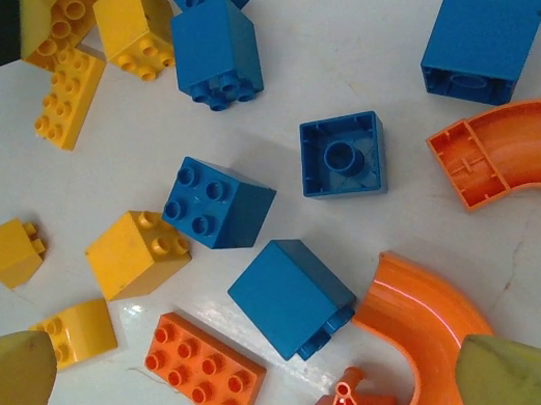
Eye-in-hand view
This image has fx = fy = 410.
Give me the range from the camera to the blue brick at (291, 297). approx. 163 millimeters
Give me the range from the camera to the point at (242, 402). approx. 192 millimeters
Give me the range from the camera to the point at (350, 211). approx. 188 millimeters
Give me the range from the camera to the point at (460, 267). approx. 167 millimeters
